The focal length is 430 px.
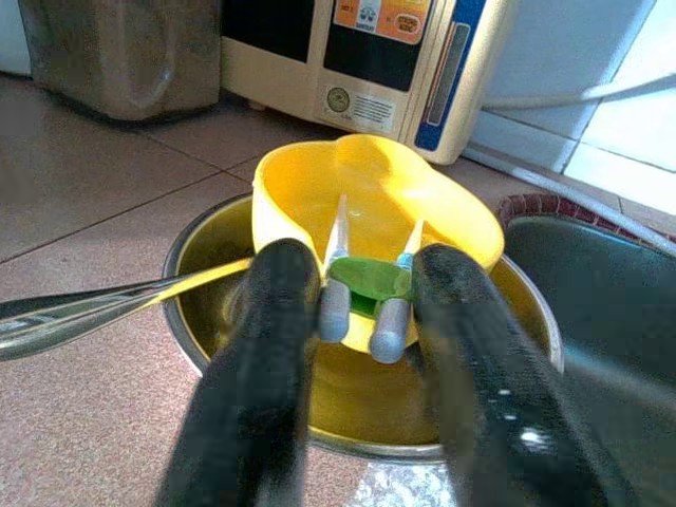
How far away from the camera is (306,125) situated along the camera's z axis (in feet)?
1.268

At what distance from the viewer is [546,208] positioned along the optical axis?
1.232ft

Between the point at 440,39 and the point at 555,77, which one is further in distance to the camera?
the point at 555,77

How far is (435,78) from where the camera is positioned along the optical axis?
11.87 inches

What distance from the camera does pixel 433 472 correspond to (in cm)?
12.5

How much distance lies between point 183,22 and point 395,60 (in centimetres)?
15.3

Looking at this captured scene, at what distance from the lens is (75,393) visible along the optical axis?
5.69 inches

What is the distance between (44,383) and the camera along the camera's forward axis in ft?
0.477

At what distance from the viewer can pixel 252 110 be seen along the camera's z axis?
1.287 feet

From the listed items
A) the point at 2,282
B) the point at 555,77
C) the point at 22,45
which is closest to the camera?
the point at 2,282

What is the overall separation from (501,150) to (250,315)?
1.457 ft

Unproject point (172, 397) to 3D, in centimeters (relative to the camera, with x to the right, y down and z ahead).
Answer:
(-5.9, 5.0, 15.0)

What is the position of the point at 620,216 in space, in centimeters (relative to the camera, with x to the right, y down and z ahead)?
(23.9, -3.4, 36.2)

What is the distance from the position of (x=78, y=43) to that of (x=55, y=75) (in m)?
0.042

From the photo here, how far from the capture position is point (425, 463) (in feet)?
0.401

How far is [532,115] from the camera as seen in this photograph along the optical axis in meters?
0.430

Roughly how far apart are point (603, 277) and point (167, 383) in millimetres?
374

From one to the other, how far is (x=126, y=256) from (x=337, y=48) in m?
0.215

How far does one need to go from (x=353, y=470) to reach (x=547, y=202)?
333mm

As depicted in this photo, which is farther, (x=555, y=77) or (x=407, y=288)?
(x=555, y=77)

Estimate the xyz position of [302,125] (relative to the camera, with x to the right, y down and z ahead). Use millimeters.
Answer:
(-34, -117, 386)

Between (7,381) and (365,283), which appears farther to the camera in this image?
(7,381)

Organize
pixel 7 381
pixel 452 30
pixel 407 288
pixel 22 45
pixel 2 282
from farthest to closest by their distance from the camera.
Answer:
pixel 22 45 > pixel 452 30 > pixel 2 282 > pixel 7 381 > pixel 407 288
